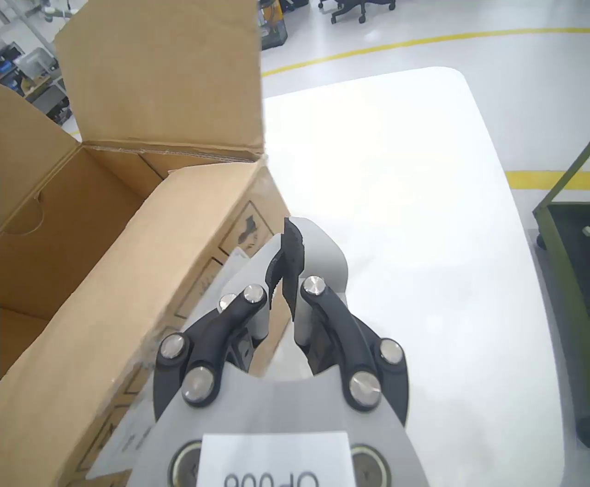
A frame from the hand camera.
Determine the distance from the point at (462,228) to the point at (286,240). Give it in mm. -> 218 millimetres
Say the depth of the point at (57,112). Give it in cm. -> 384.7 centimetres
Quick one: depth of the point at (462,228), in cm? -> 22.5 centimetres
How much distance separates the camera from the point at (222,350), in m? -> 0.068 metres
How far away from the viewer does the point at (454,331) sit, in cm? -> 18.5 centimetres
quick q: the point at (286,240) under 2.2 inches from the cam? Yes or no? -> no
